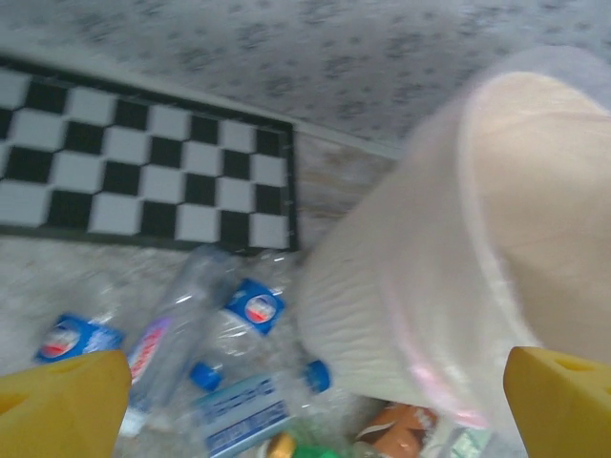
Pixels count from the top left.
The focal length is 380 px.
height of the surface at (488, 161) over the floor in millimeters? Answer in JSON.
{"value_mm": 204}
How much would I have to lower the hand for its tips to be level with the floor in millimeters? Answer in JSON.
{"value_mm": 334}
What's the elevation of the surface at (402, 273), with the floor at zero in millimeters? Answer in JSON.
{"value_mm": 236}
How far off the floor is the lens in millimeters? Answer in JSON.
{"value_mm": 424}
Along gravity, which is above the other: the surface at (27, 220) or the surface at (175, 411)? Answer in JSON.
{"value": "surface at (27, 220)"}
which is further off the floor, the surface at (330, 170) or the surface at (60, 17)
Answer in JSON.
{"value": "surface at (60, 17)"}
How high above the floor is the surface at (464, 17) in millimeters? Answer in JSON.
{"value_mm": 229}
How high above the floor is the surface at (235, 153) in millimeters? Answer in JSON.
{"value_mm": 44}
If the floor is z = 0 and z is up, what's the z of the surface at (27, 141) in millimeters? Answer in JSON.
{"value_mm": 44}
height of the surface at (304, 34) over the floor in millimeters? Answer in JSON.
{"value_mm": 132}
